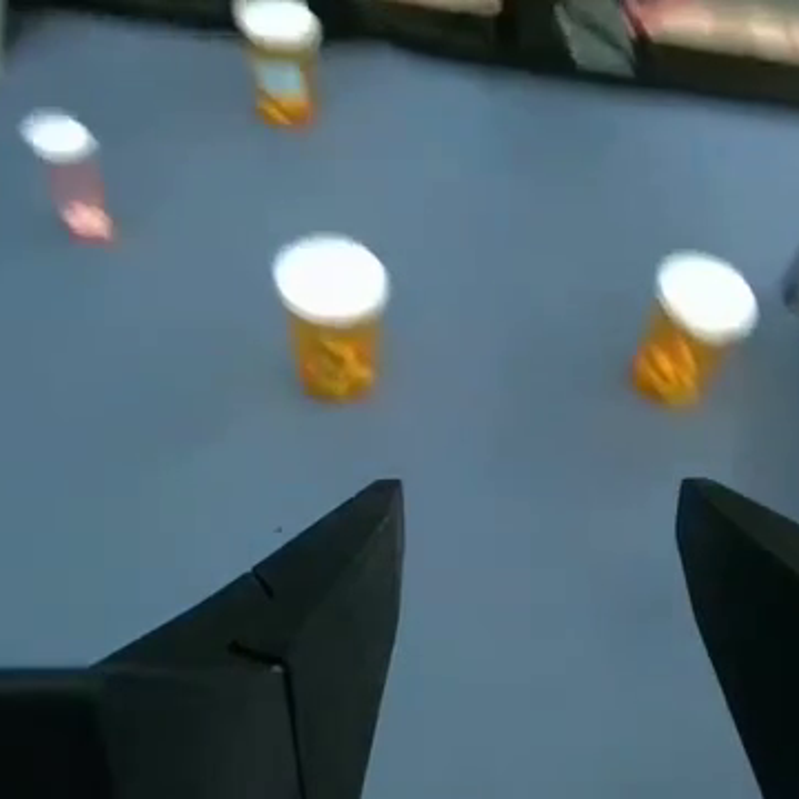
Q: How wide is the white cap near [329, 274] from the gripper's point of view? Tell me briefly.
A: I'd estimate 0.046 m.
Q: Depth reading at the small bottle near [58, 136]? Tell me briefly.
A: Its depth is about 0.352 m.
